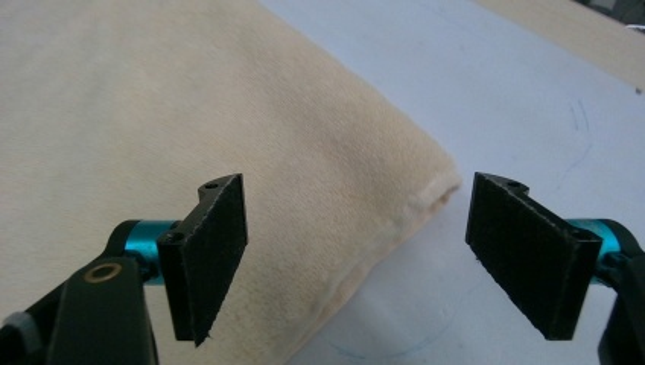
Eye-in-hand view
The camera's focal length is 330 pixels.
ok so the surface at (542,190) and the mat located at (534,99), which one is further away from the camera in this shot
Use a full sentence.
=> Between the mat located at (534,99) and the surface at (542,190), the one that lies farther from the camera is the mat located at (534,99).
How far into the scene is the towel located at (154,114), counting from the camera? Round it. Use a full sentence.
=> In this image, the depth of the towel located at (154,114) is roughly 18 cm.
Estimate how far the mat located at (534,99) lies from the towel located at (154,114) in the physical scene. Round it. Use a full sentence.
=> The actual distance between the towel located at (154,114) and the mat located at (534,99) is close to 20 cm.
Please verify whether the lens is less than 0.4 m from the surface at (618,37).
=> Yep.
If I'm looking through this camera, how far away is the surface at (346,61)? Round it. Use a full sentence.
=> The surface at (346,61) appears at a camera distance of 19 cm.
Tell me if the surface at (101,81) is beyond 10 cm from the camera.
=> Yep.
